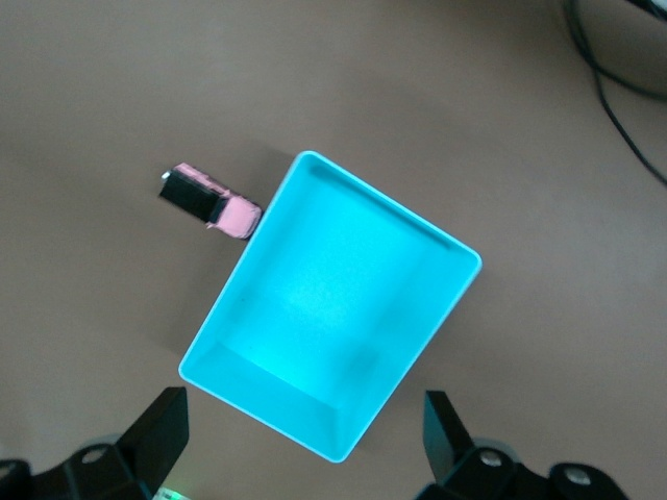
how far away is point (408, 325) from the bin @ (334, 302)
4.0 inches
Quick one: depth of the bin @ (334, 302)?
21.2 inches
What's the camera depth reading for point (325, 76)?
19.4 inches
